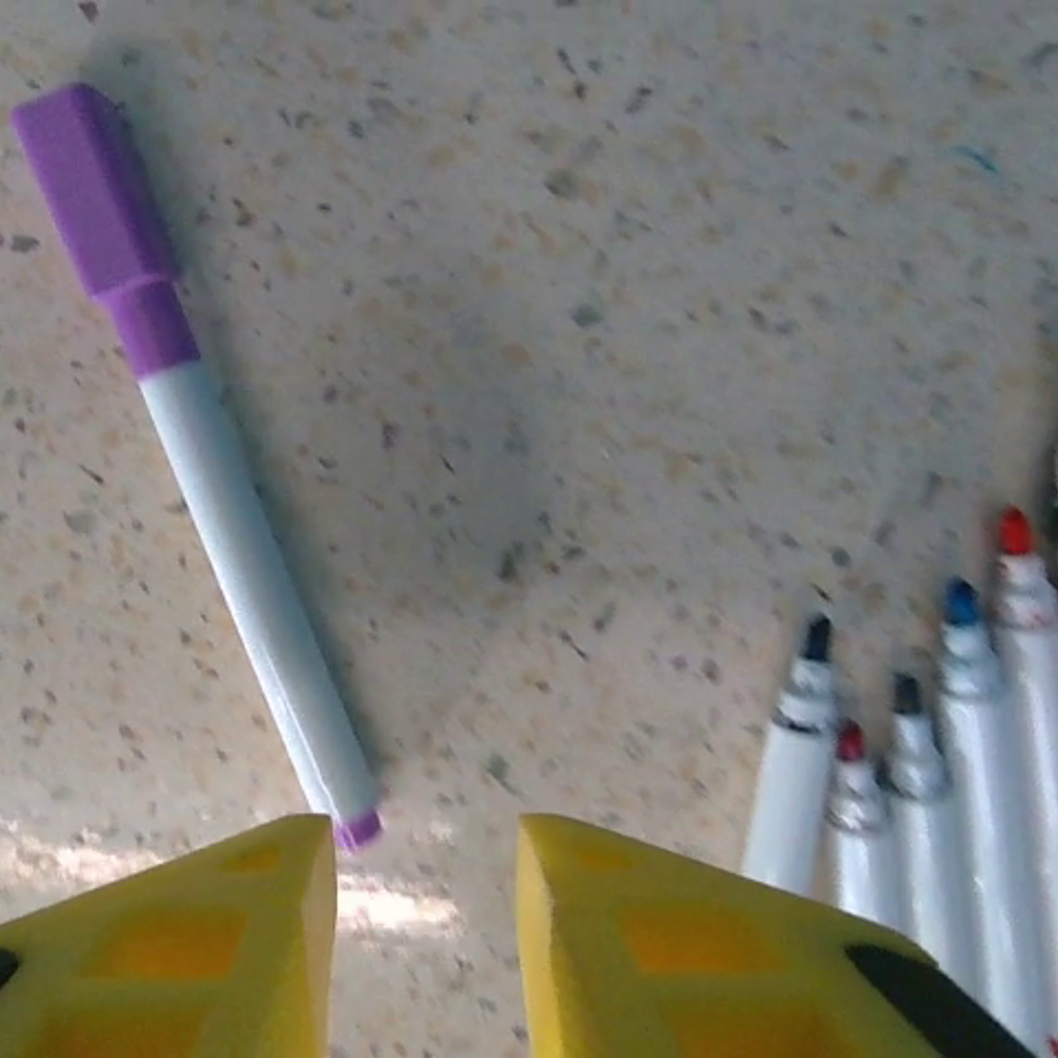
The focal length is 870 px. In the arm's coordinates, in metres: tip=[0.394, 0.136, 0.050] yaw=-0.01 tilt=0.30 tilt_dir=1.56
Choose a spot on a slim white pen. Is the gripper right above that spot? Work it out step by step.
Slim white pen: at (918, 772)
Where the gripper would land: (425, 729)
Offset right in the picture ~ 0.071 m
Offset up in the picture ~ -0.005 m
Picture right, in the arm's axes = (cos(yaw), sin(yaw)) = (cos(-0.01), sin(-0.01)) = (1.000, -0.010)
Picture up, in the arm's axes = (-sin(yaw), cos(yaw)) = (0.010, 1.000)
Move = offset right * picture right + offset up * picture up = 0.071 * (1.000, -0.010) + (-0.005) * (0.010, 1.000) = (0.071, -0.006) m
Goal = tip + move = (0.394, 0.136) + (0.071, -0.006) = (0.465, 0.130) m
Distance to move = sqrt(0.071**2 + (-0.006)**2) = 0.071 m
Lined up (within 0.02 m)? 0.071 >= 0.02, so no
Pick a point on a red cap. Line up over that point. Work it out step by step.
Red cap: at (1015, 530)
Where the gripper would land: (425, 729)
Offset right in the picture ~ 0.083 m
Offset up in the picture ~ 0.030 m
Picture right, in the arm's axes = (cos(yaw), sin(yaw)) = (cos(-0.01), sin(-0.01)) = (1.000, -0.010)
Picture up, in the arm's axes = (-sin(yaw), cos(yaw)) = (0.010, 1.000)
Move = offset right * picture right + offset up * picture up = 0.083 * (1.000, -0.010) + 0.030 * (0.010, 1.000) = (0.083, 0.029) m
Goal = tip + move = (0.394, 0.136) + (0.083, 0.029) = (0.477, 0.165) m
Distance to move = sqrt(0.083**2 + 0.029**2) = 0.088 m
Lined up before moving (within 0.02 m)? 0.088 >= 0.02, so no
